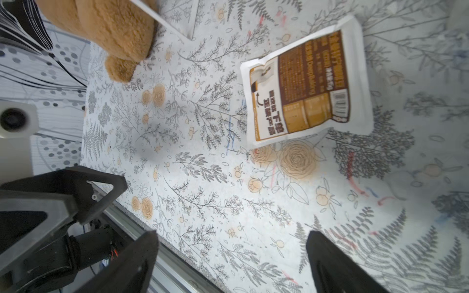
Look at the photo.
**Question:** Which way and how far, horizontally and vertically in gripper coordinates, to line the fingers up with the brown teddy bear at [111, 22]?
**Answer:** 18.1 centimeters to the left, 13.3 centimeters up

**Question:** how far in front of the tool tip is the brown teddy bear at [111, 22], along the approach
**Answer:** ~22.9 centimeters

